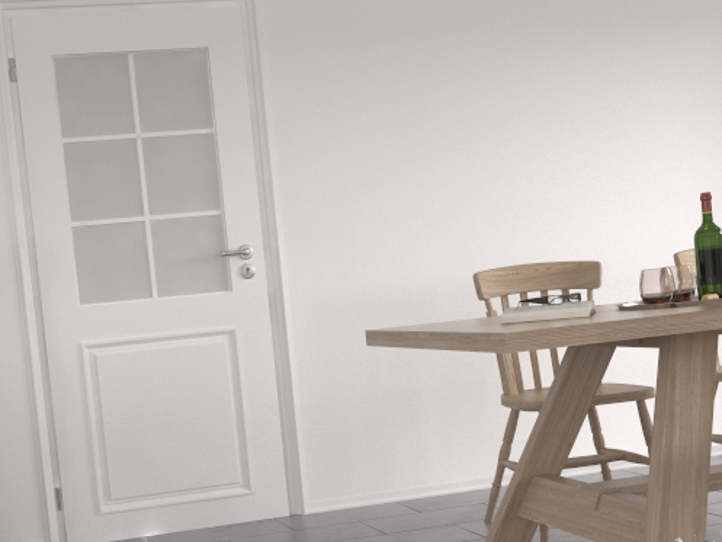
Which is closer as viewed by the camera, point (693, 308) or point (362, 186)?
point (693, 308)

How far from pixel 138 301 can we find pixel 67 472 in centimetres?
71

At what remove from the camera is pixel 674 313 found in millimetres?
3199

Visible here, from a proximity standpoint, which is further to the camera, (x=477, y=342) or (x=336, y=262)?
(x=336, y=262)

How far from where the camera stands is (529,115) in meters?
5.44

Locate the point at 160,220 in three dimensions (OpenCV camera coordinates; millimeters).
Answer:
(-773, -196, 4952)

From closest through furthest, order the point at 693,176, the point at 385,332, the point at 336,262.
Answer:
the point at 385,332 → the point at 336,262 → the point at 693,176

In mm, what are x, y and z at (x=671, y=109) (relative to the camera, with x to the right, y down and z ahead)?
(1310, -676, 5647)

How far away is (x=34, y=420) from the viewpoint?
15.5 feet

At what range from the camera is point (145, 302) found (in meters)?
4.90

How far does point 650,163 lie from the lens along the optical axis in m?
5.61

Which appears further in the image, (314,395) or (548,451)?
(314,395)

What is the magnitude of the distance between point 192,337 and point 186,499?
2.06 feet

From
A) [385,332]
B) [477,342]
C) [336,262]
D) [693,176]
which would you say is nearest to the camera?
[477,342]

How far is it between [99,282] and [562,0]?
225 centimetres

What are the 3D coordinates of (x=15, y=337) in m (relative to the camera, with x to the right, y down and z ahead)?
(-1.29, 0.25, 4.73)

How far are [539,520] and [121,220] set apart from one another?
2.02 meters

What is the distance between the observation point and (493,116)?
17.7ft

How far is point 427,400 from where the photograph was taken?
17.2 ft

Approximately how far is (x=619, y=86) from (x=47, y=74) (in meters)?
2.38

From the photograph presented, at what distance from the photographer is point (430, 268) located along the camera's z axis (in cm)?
527

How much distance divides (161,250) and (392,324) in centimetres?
98

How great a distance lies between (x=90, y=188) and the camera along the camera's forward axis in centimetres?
487
